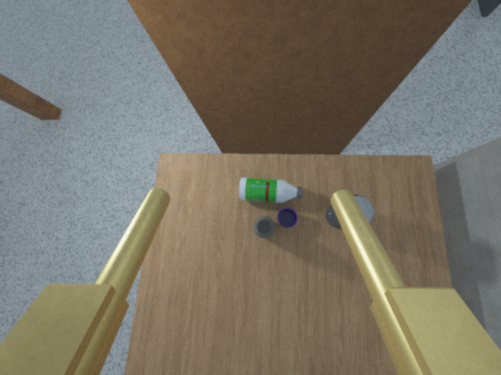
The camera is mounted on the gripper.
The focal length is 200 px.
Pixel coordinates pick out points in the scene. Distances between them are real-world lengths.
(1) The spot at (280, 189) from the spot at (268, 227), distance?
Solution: Around 108 mm.
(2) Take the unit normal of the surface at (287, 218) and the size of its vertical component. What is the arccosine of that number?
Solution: Around 0°.
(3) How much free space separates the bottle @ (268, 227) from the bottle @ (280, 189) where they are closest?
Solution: Around 41 mm.
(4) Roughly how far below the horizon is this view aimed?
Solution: Around 76°.
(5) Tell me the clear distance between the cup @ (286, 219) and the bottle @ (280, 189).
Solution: Around 15 mm.
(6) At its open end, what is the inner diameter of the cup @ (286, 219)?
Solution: Around 43 mm.
